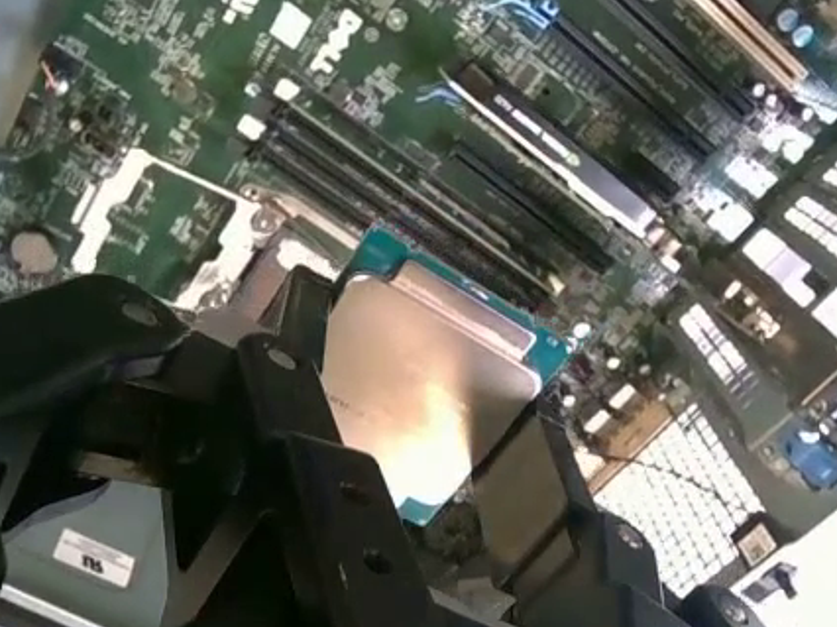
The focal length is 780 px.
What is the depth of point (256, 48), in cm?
30.9
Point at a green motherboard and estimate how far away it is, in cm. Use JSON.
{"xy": [331, 71], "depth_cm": 31.3}
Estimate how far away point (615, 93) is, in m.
0.32
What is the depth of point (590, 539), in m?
0.12
